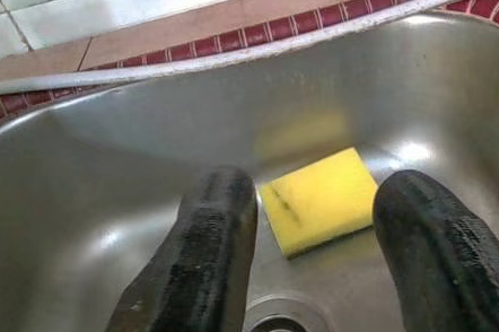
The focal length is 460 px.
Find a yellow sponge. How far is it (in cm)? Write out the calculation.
Pixel: (317, 203)
Edges: (271, 222), (374, 180)
Size in pixels = √((374 - 271)² + (222 - 180)²) = 111 px
Real size ≈ 9.3 cm
Distance = focal length × real size / size in pixels = 460 × 9.3 / 111 = 38.5 cm
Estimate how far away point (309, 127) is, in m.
0.39
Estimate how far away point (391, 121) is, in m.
0.39
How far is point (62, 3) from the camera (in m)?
0.38
